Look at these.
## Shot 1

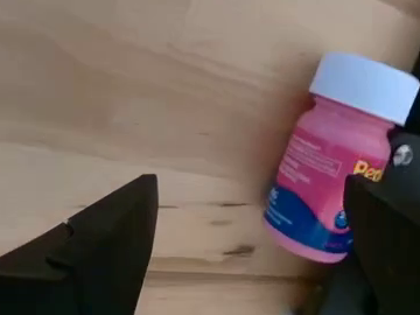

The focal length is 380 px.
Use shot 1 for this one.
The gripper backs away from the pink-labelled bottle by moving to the left.
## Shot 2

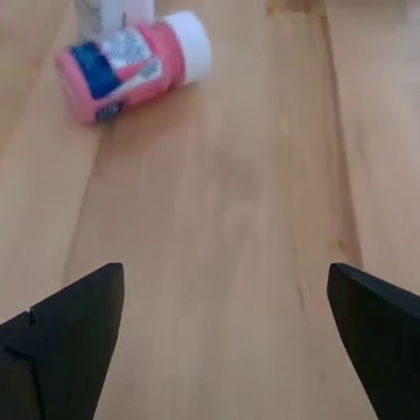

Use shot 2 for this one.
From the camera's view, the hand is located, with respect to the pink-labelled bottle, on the right.
